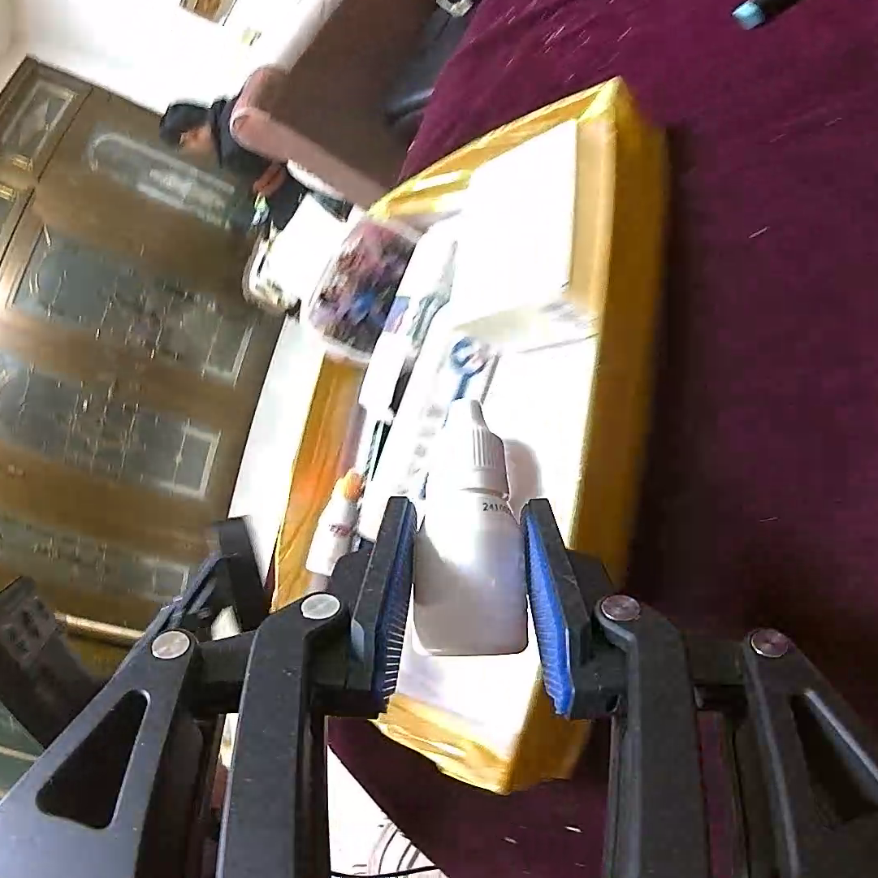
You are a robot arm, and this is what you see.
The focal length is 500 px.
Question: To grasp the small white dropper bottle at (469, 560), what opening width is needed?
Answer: 0.022 metres

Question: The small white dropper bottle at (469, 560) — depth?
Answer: 0.103 metres

